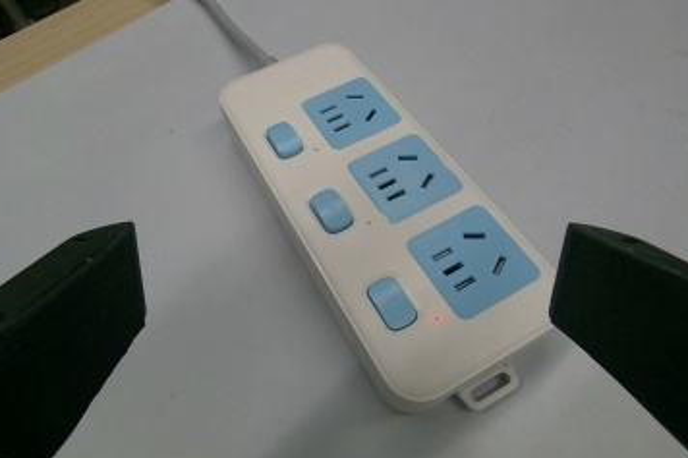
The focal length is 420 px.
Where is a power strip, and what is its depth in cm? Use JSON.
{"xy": [431, 275], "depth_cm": 14.6}
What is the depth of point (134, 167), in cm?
21.9
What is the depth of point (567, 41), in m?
0.239
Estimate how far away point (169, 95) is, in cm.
24.5
